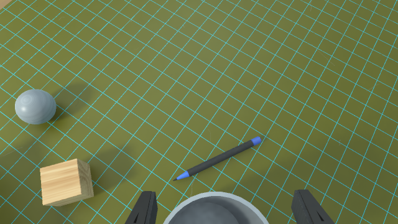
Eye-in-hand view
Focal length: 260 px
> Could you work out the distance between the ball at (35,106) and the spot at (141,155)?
About 0.124 m, straight-line.
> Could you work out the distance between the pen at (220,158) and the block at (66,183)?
About 0.158 m, straight-line.
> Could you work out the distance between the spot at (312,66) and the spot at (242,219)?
About 0.226 m, straight-line.
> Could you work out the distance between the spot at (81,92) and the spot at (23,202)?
About 0.135 m, straight-line.
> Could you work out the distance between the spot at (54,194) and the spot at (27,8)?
About 0.278 m, straight-line.
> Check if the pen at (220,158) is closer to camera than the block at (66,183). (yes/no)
no
